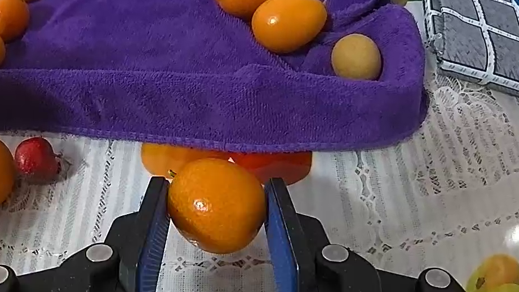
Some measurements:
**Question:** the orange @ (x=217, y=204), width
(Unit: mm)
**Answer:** About 32mm

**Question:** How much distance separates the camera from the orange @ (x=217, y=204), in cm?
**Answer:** About 10.2cm

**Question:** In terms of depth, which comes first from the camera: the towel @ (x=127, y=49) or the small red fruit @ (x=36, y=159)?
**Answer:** The small red fruit

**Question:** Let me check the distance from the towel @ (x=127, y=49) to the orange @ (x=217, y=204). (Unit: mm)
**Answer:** About 139mm

